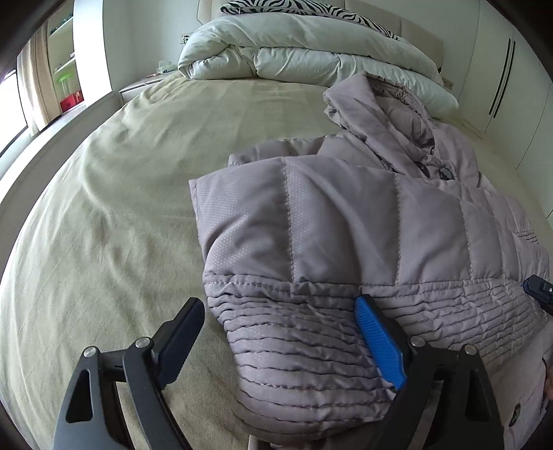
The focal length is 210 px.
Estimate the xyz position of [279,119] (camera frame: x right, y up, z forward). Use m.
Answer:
(0.004, 0.188, 0.294)

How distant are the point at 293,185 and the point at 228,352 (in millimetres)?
98

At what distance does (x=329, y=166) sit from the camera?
0.11 m

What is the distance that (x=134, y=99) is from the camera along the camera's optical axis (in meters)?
0.40

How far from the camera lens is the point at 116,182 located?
0.18m

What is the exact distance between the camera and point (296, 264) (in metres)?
0.10

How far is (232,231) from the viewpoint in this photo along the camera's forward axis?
0.10 metres

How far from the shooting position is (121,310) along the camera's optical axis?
108mm

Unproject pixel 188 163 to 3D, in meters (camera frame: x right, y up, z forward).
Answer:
(-0.096, 0.083, 0.207)

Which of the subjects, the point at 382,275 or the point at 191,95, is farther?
the point at 191,95

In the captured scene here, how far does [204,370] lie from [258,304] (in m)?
0.05

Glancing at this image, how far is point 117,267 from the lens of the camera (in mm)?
125

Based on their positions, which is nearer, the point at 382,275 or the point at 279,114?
the point at 382,275

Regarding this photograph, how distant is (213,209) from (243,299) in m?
0.05

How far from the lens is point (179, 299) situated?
0.392 ft

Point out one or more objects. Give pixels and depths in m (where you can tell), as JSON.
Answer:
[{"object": "rolled white duvet", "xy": [297, 52]}, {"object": "beige bedsheet", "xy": [114, 215], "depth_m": 0.152}, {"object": "zebra pillow", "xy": [297, 7]}, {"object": "mauve quilted hooded coat", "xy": [345, 221], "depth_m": 0.108}]

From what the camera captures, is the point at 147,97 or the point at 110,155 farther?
the point at 147,97

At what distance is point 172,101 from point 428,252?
0.50 m
